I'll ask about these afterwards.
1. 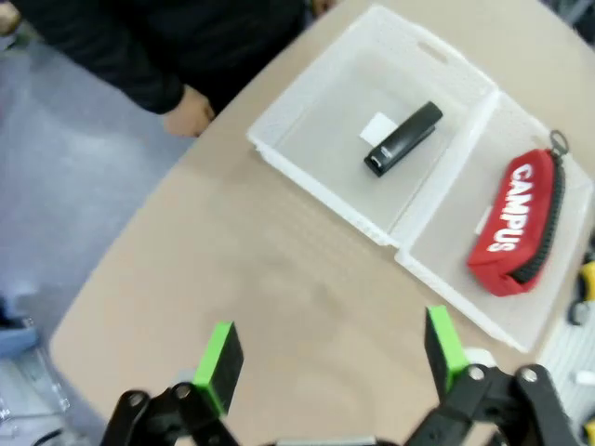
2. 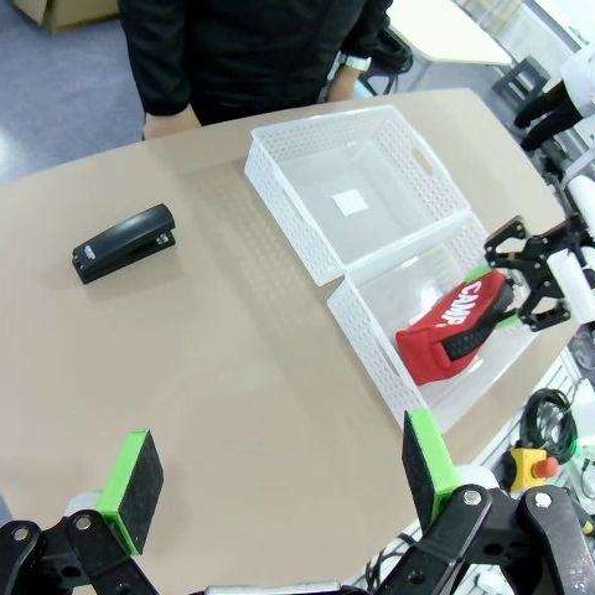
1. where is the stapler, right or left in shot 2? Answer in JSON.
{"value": "left"}
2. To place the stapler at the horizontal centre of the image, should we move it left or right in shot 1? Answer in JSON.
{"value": "left"}
